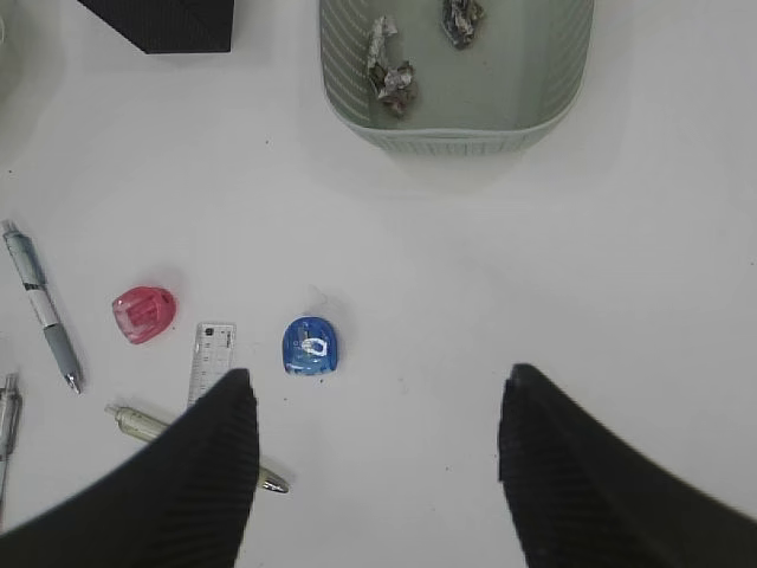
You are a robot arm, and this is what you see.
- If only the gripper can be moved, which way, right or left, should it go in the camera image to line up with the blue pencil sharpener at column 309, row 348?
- Left.
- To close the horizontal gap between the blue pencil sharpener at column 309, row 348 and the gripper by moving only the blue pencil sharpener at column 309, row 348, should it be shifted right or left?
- Right.
